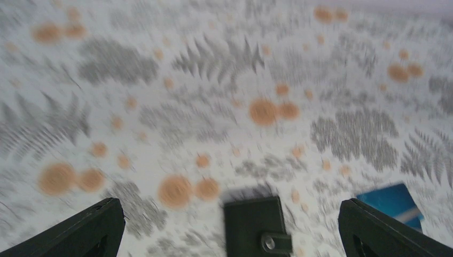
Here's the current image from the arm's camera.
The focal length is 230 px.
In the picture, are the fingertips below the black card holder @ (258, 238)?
No.

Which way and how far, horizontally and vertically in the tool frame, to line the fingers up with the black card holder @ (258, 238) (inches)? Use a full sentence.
The in-plane displacement from the gripper axis to the black card holder @ (258, 238) amounts to 1.3 in to the right and 6.2 in down.

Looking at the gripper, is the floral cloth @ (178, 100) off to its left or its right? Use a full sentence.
To center on the floral cloth @ (178, 100), the arm must translate left.

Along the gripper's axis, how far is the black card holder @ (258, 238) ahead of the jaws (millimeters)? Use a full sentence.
The remaining forward travel before the fingers are even with the black card holder @ (258, 238) is 117 mm.

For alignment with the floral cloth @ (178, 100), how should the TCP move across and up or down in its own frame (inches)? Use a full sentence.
To line the gripper up with the floral cloth @ (178, 100) in its own frame, it should move 3.1 in to the left and 1.5 in down.

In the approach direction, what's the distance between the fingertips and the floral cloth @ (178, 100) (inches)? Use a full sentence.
The forward offset of the floral cloth @ (178, 100) from the gripper's fingertips along the approach axis is 10.2 in.

